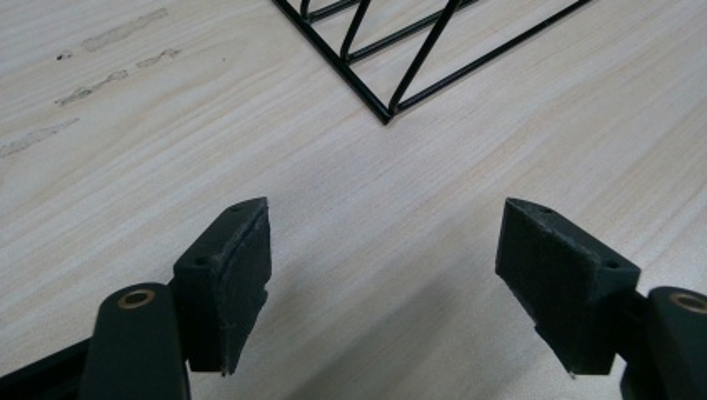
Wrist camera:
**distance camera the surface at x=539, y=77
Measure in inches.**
6.5 in.

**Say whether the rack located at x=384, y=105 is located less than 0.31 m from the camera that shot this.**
Yep.

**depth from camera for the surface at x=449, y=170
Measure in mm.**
142 mm.

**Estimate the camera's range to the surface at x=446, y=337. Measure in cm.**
11.7 cm.

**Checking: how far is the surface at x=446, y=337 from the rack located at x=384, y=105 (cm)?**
9.2 cm.

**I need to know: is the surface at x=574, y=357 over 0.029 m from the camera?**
Yep.

